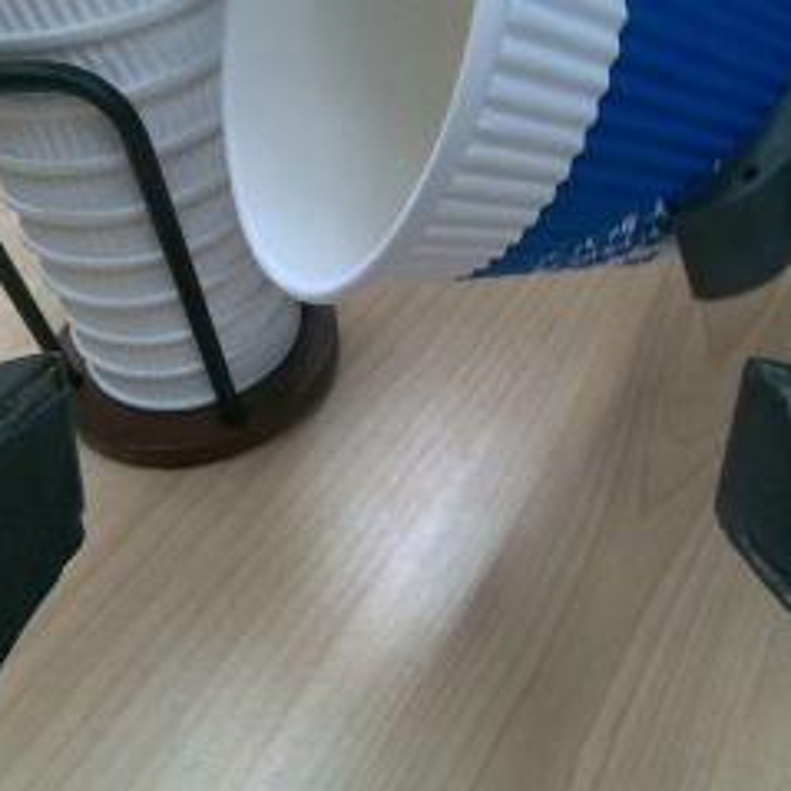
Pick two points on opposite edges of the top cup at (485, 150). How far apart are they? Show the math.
Real size: about 8.4 cm
Edge pixels: (230, 150), (729, 150)
Size in pixels = 729 - 230 = 499 px
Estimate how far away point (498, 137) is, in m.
0.083
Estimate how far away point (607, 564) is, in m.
0.201
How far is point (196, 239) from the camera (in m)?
0.198
